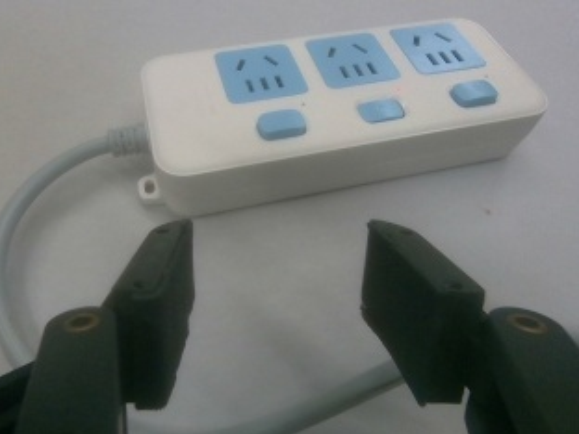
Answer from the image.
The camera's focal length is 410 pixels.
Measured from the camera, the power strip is 16.4 cm away.
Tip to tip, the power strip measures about 16.5 cm.
